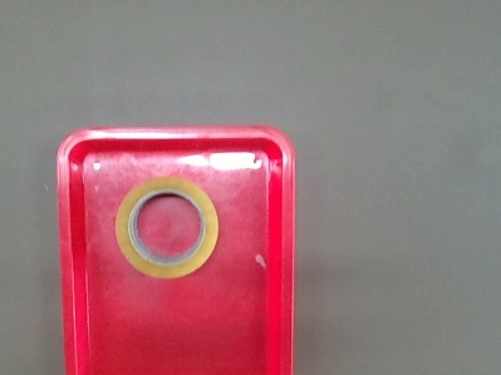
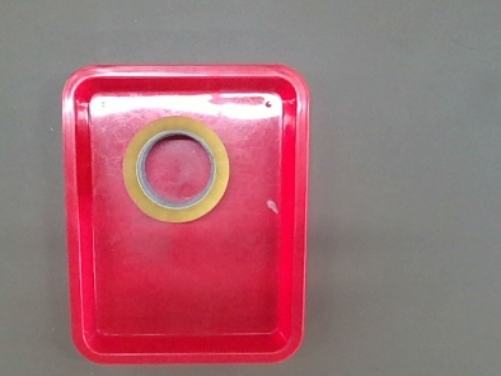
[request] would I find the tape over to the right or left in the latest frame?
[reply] left
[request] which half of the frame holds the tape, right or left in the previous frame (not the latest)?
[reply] left
